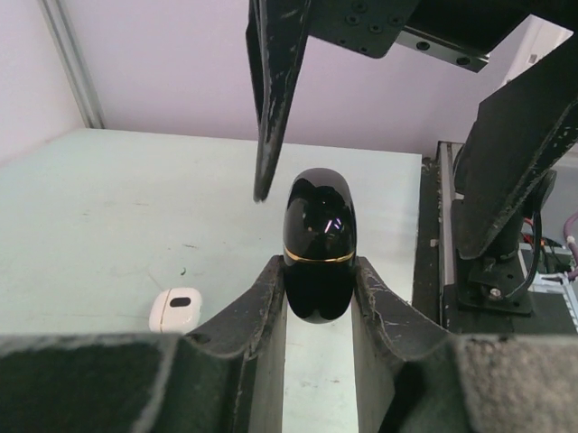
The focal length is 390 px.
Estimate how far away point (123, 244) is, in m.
0.475
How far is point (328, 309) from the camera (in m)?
0.117
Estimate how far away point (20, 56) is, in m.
0.668
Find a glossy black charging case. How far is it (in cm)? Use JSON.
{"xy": [318, 242], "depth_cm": 11.3}
